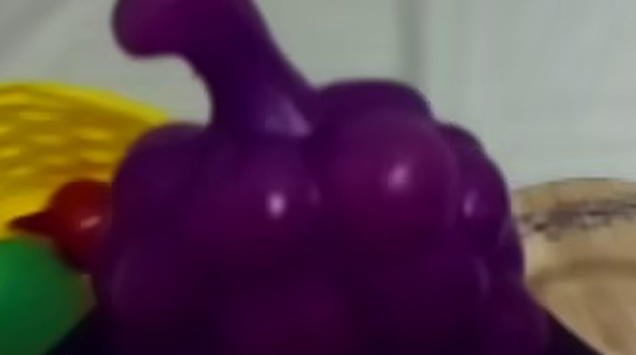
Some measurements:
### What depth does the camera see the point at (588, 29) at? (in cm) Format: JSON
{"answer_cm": 50.0}

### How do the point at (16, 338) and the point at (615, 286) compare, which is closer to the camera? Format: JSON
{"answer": "point at (16, 338)"}

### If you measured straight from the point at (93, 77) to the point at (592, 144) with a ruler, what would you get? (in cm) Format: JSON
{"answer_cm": 32.7}

